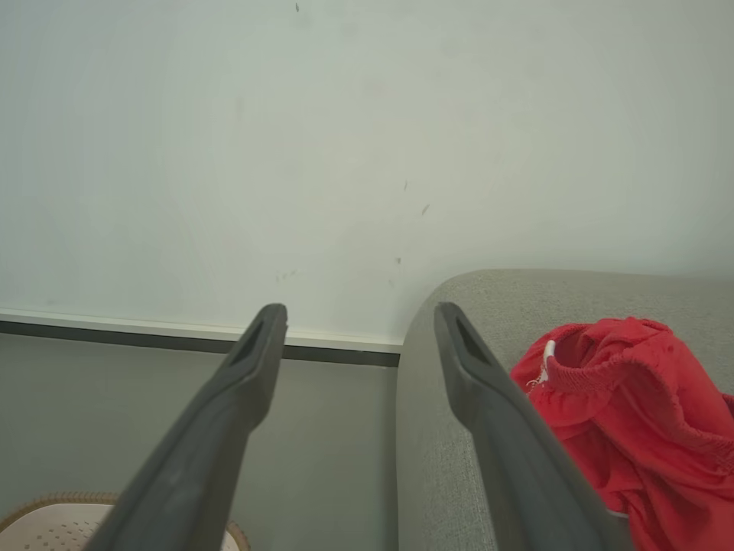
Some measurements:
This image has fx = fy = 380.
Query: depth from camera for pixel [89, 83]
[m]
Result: 0.503 metres.
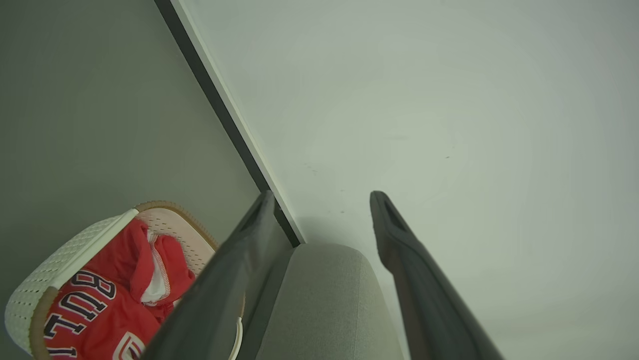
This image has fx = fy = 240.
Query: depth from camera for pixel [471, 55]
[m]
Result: 0.493 metres.
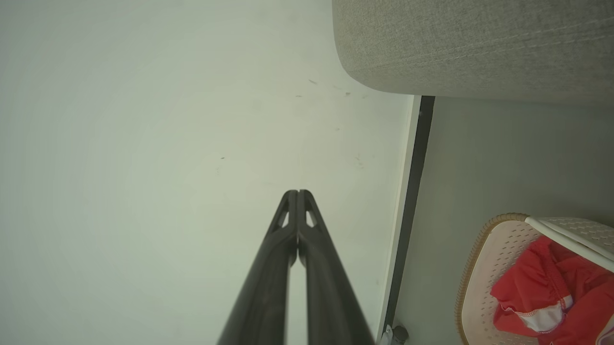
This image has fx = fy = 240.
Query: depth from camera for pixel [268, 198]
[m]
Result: 0.683 metres.
